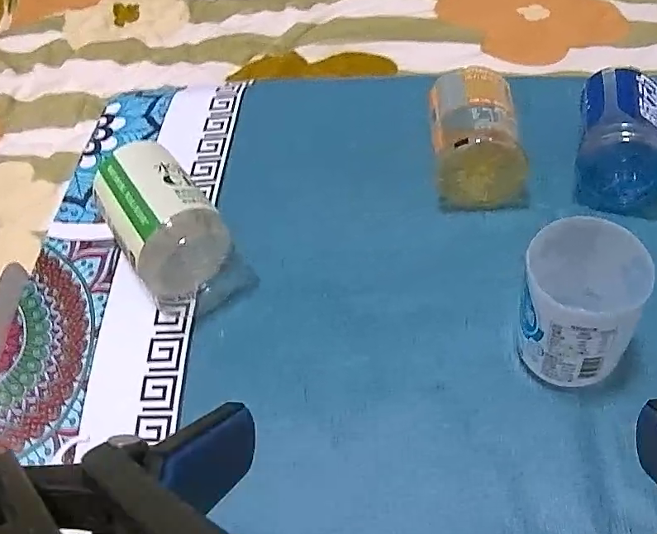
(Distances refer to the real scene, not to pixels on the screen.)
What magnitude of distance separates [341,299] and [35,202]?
0.543m

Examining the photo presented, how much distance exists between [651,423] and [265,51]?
82.7 cm

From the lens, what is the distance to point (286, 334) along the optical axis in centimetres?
35.1

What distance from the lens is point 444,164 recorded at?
1.179 ft

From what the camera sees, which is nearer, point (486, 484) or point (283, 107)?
point (486, 484)

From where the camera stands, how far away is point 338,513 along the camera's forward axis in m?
0.285

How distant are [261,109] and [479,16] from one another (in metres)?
0.515

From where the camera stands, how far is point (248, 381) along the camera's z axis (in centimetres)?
33.6

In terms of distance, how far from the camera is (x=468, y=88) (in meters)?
0.374

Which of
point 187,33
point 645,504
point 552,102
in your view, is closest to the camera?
point 645,504

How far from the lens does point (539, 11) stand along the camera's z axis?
83.3 centimetres

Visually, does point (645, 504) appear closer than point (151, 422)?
Yes

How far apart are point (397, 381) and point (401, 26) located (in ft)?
2.153

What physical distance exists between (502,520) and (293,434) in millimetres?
115

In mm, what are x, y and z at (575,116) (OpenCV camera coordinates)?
(184, -115, 431)

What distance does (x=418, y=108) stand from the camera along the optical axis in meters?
0.455

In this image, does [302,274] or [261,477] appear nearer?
[261,477]

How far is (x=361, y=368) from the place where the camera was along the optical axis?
0.333m

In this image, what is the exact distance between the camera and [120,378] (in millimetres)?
346

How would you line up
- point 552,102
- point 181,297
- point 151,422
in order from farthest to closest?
point 552,102
point 181,297
point 151,422

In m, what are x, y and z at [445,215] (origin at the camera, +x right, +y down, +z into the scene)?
(0.074, -0.033, 0.389)

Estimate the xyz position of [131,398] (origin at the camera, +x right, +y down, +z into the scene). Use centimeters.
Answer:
(-11.5, 7.3, 33.7)

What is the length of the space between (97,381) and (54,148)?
563 millimetres
